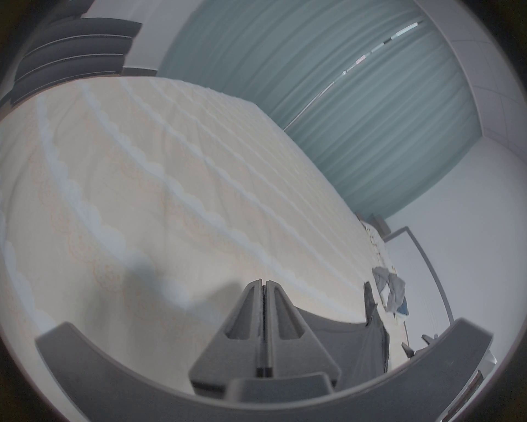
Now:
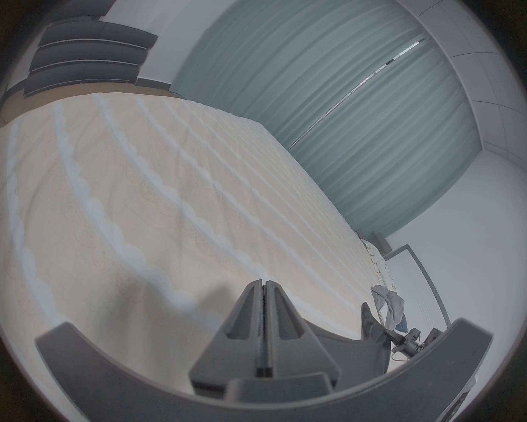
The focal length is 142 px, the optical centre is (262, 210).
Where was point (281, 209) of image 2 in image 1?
[280, 186]
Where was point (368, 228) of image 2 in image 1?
[367, 210]
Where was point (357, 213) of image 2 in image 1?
[356, 194]
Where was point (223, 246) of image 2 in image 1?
[216, 224]
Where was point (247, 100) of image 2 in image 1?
[240, 81]
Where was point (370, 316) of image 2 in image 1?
[372, 297]
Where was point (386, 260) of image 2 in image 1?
[386, 241]
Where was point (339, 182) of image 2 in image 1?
[337, 163]
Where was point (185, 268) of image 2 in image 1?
[171, 250]
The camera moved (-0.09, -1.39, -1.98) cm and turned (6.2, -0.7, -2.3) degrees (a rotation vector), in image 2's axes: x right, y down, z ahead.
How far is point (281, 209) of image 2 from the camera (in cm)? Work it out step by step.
Match in image 1: (280, 186)
Lens distortion: small
Without the rotation = (280, 186) rotated by (-6.2, 0.7, 2.3) degrees = (282, 202)
Parallax in y = 202 - 209 = -7 px, too small to triangulate
Estimated depth ~ 33.4 cm
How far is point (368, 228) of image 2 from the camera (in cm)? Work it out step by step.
Match in image 1: (367, 210)
Lens distortion: too large to triangulate
Estimated depth ~ 156.5 cm
